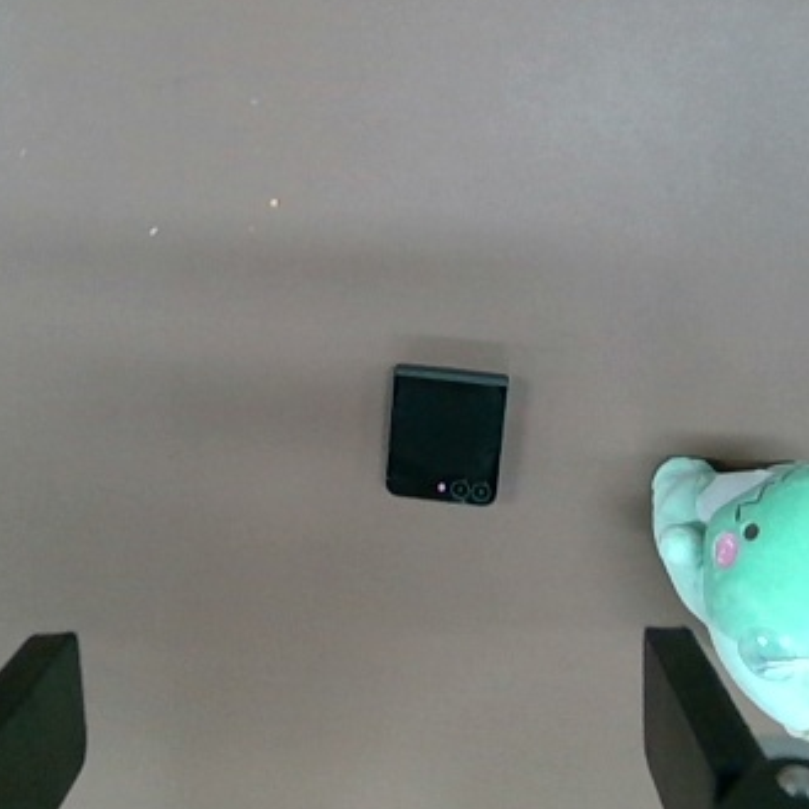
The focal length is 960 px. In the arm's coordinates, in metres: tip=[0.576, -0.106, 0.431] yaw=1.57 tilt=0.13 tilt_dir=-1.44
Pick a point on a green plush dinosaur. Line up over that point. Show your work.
Green plush dinosaur: pixel (800, 569)
Spot straight below the gripper: (489, 305)
Offset right in the picture ~ 0.147 m
Offset up in the picture ~ -0.096 m
Picture right, in the arm's axes = (cos(yaw), sin(yaw)) = (cos(1.57), sin(1.57)) = (0.001, 1.000)
Picture up, in the arm's axes = (-sin(yaw), cos(yaw)) = (-1.000, 0.001)
Move = offset right * picture right + offset up * picture up = 0.147 * (0.001, 1.000) + (-0.096) * (-1.000, 0.001) = (0.096, 0.147) m
Goal = tip + move = (0.576, -0.106) + (0.096, 0.147) = (0.672, 0.041) m
Distance to move = sqrt(0.096**2 + 0.147**2) = 0.176 m
Lined up already (within 0.02 m)? 0.176 >= 0.02, so no
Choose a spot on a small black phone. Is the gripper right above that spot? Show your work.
Small black phone: pixel (446, 414)
Spot straight below the gripper: (489, 305)
Offset right in the picture ~ -0.026 m
Offset up in the picture ~ -0.066 m
Picture right, in the arm's axes = (cos(yaw), sin(yaw)) = (cos(1.57), sin(1.57)) = (0.001, 1.000)
Picture up, in the arm's axes = (-sin(yaw), cos(yaw)) = (-1.000, 0.001)
Move = offset right * picture right + offset up * picture up = -0.026 * (0.001, 1.000) + (-0.066) * (-1.000, 0.001) = (0.066, -0.026) m
Goal = tip + move = (0.576, -0.106) + (0.066, -0.026) = (0.642, -0.132) m
Distance to move = sqrt(0.066**2 + (-0.026)**2) = 0.071 m
Lined up (within 0.02 m)? 0.071 >= 0.02, so no
